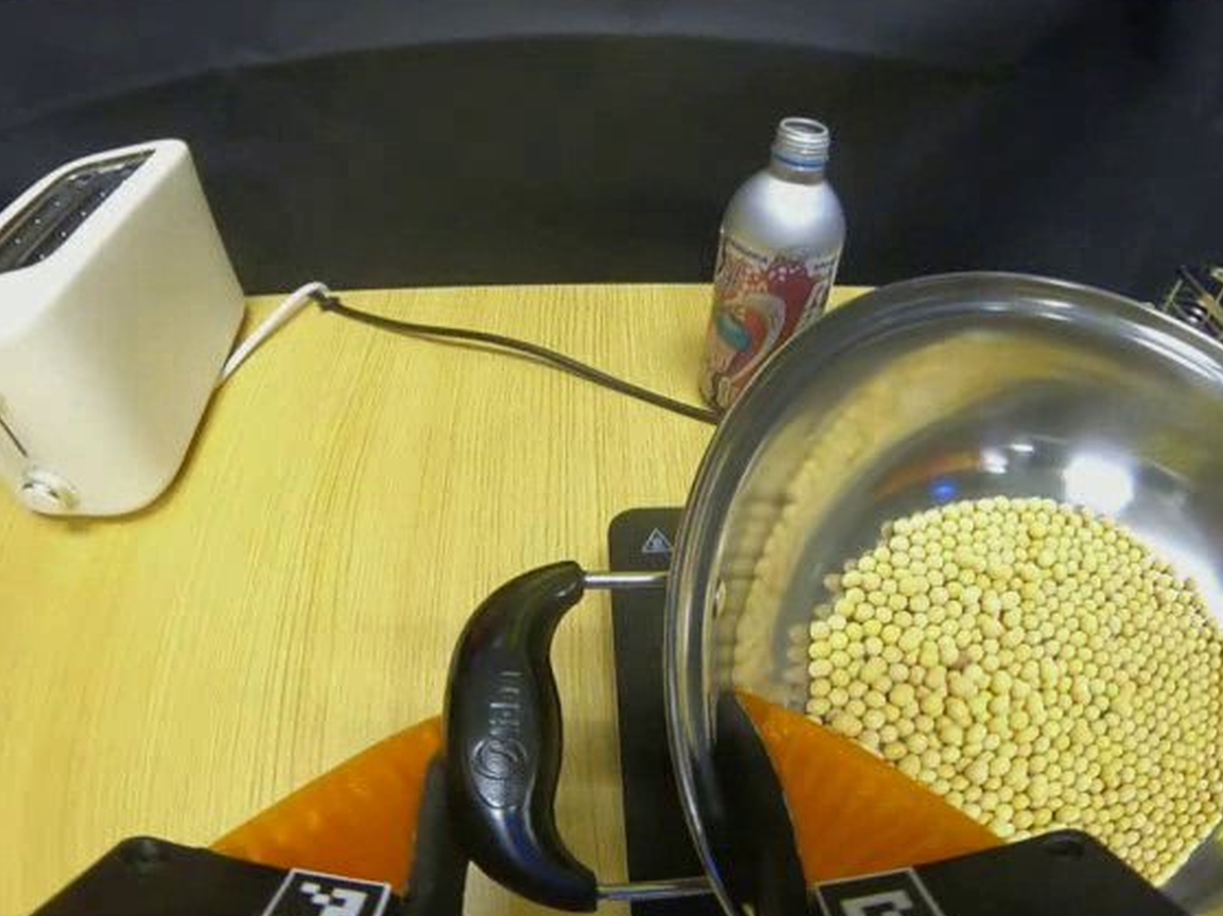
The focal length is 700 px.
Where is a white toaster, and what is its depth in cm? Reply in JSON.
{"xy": [69, 331], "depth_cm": 26.2}
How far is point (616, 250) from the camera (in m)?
0.603
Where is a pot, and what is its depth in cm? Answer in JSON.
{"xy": [974, 386], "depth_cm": 20.6}
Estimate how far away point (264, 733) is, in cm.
26.1
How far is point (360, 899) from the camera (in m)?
0.065
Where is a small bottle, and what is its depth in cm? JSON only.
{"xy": [779, 237], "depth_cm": 31.7}
